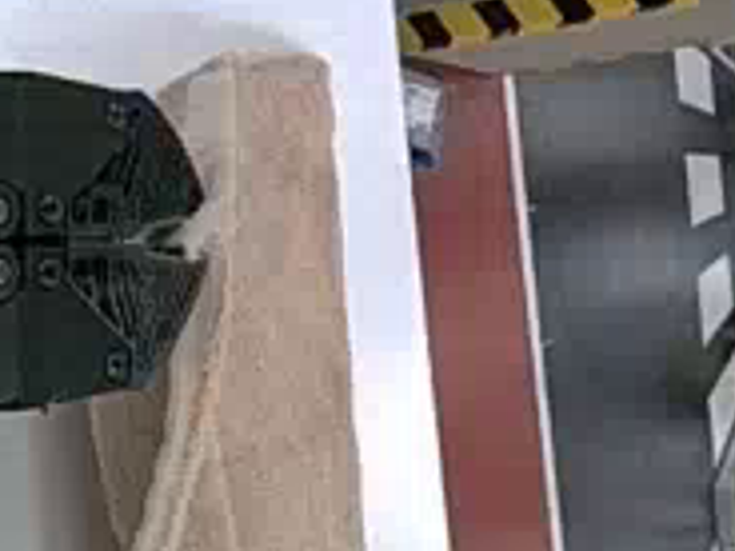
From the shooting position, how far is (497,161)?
9.640ft

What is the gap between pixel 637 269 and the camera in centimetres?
461.3

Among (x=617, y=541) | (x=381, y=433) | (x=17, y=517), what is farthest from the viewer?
(x=617, y=541)

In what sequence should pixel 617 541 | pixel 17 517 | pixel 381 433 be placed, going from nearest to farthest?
pixel 17 517, pixel 381 433, pixel 617 541

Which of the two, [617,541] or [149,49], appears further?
[617,541]

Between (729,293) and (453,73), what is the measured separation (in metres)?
5.80

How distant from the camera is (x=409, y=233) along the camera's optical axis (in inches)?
22.50

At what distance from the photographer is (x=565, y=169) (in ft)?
11.93

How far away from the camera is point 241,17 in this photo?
0.44 meters

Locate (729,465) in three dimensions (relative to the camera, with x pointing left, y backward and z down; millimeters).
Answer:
(-2869, -6590, 1513)

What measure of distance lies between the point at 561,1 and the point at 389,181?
1.62 metres

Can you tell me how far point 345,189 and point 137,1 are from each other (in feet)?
0.55

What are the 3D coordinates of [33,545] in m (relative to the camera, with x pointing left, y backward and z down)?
(0.120, -0.340, 0.098)

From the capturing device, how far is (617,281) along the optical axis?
4.26 metres

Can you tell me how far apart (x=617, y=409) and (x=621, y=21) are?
2406mm

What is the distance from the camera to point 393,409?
54.0 cm

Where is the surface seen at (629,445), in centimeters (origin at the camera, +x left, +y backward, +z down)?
(-131.1, -422.0, 85.0)

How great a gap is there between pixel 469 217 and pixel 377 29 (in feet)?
7.14

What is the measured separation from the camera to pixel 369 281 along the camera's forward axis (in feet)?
1.72

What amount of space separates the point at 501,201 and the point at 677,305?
9.854 ft

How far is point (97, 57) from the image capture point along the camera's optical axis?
1.192ft

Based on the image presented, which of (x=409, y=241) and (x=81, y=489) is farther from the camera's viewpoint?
(x=409, y=241)

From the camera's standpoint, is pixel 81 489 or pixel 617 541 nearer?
pixel 81 489
